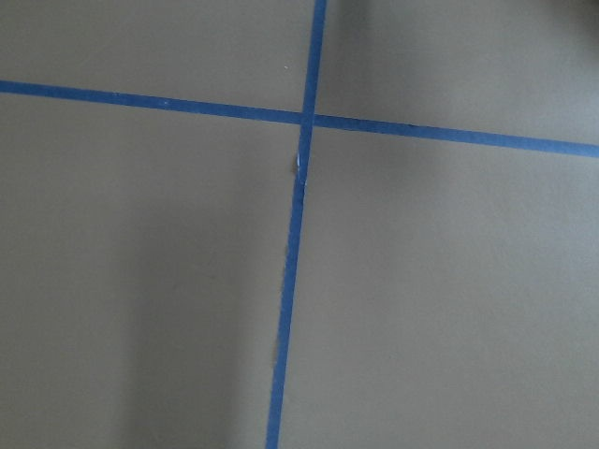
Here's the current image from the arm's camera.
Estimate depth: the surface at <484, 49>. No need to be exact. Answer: 36 cm.
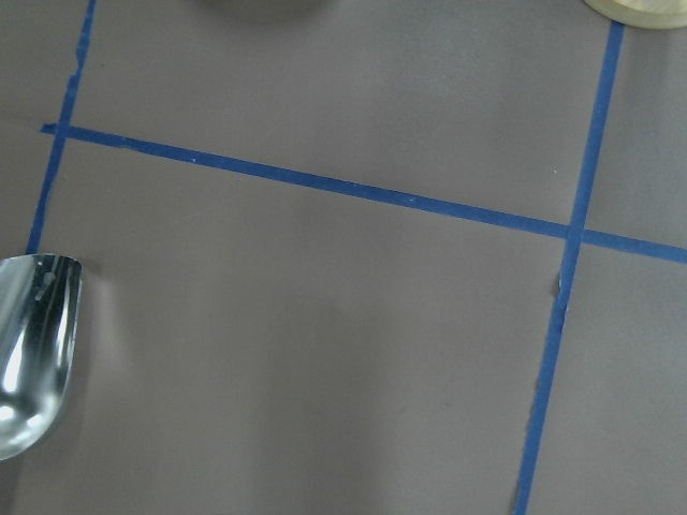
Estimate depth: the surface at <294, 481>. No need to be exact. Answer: 37 cm.
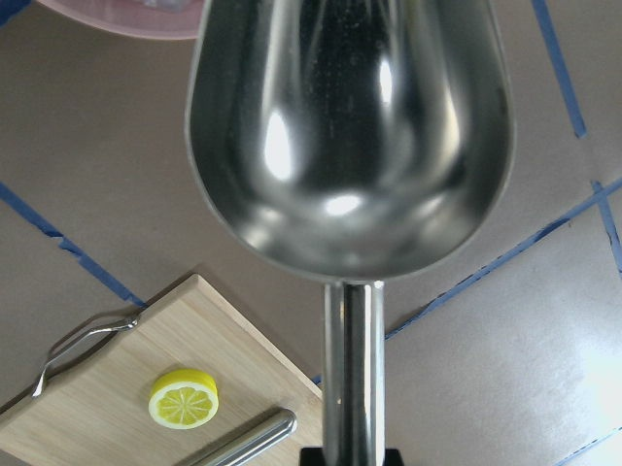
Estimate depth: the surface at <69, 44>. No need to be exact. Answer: 28 cm.
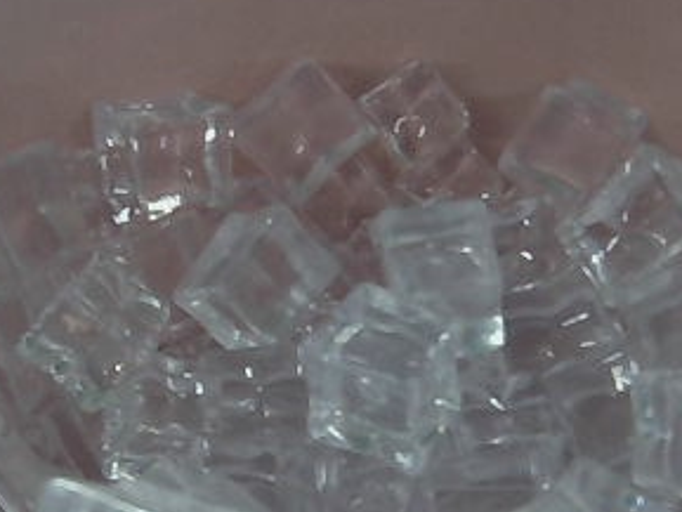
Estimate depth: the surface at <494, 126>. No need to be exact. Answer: 25 cm.
